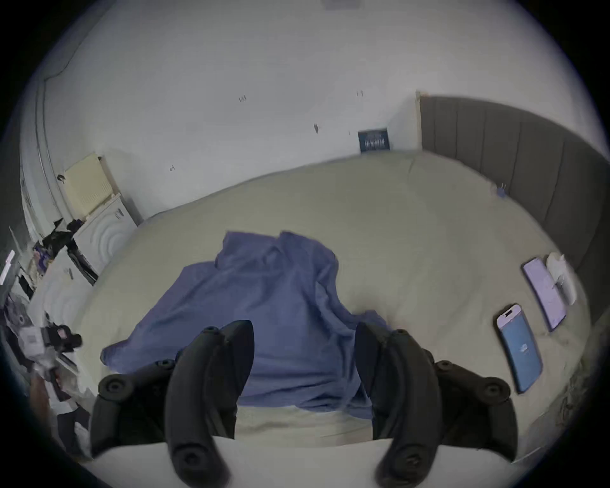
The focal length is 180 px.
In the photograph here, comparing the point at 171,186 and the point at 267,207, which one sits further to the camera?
the point at 171,186

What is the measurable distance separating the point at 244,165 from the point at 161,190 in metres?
0.73

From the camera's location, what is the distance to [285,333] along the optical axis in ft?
0.74

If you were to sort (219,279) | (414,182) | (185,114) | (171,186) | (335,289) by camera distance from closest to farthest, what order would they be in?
1. (335,289)
2. (219,279)
3. (414,182)
4. (185,114)
5. (171,186)

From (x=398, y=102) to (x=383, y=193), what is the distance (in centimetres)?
72.2

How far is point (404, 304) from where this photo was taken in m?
0.24

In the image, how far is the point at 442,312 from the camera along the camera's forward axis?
210 millimetres

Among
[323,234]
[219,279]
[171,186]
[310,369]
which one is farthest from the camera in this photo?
[171,186]

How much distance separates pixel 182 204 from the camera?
112.3 centimetres

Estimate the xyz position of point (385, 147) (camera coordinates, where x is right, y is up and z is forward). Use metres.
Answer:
(0.465, 0.562, 0.885)

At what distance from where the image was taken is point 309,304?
0.903 ft

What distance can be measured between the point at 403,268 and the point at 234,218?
1.839ft

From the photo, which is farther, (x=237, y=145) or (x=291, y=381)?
(x=237, y=145)

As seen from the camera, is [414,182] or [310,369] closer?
[310,369]

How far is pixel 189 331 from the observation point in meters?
0.28

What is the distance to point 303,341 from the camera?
21.0 centimetres

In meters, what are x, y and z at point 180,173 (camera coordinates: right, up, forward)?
(-0.843, 0.482, 0.974)

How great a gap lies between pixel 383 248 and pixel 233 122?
99.8 centimetres

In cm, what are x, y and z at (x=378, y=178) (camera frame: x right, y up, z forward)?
(26.0, 23.4, 57.9)

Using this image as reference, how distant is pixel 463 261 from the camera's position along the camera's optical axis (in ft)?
0.83

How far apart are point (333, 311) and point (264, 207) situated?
465mm

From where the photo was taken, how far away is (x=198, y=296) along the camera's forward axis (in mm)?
346

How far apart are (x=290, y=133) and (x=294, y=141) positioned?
0.06 metres
